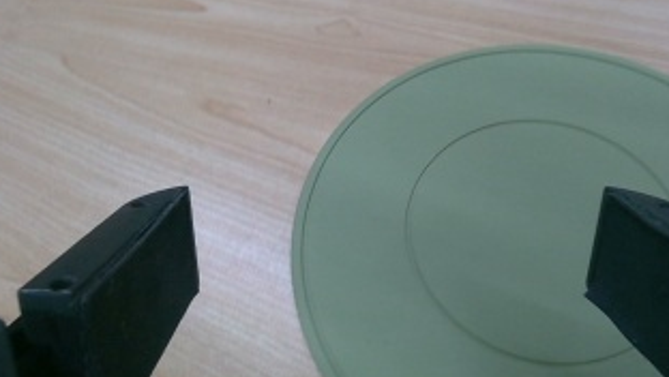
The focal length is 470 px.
Of the two, pixel (631, 221) and pixel (144, 82), the one nearest the camera is pixel (631, 221).
Of pixel (290, 24) and pixel (436, 168), the camera is closer to pixel (436, 168).
The depth at pixel (633, 322) is 3.2 inches.
The Euclidean distance from pixel (631, 221) to pixel (633, 322) measures 0.7 inches.
The camera sees pixel (269, 309) at a depth of 6.0 inches.
Pixel (290, 24) and pixel (144, 82) sit about 2.8 inches from each other.
The distance of pixel (663, 43) from pixel (269, 309) is about 7.1 inches.
